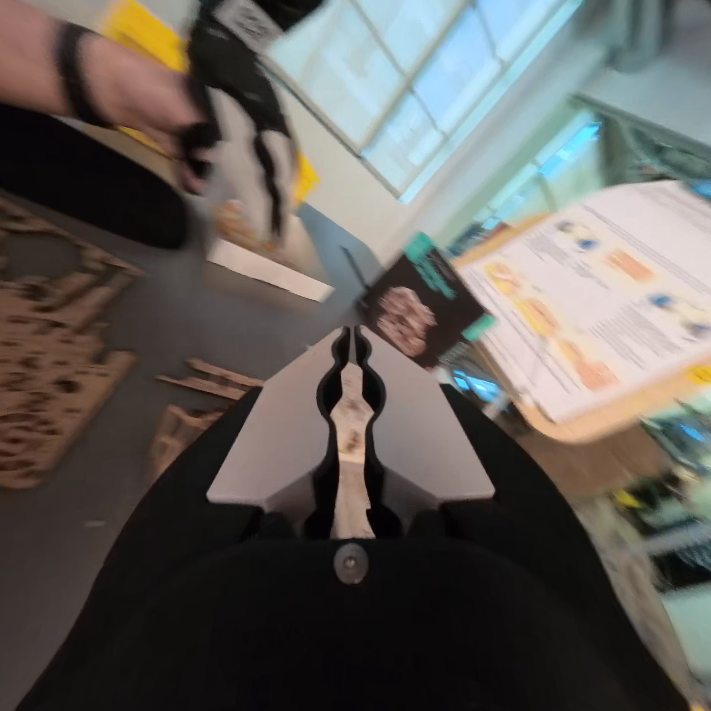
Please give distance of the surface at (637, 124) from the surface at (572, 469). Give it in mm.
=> 2781 millimetres
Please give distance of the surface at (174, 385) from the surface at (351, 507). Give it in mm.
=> 176 millimetres
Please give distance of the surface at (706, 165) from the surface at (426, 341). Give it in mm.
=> 3978 millimetres
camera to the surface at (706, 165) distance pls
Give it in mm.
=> 2580 millimetres
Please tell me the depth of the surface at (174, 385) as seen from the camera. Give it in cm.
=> 22.2 centimetres
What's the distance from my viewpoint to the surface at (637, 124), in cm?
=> 238.8 centimetres
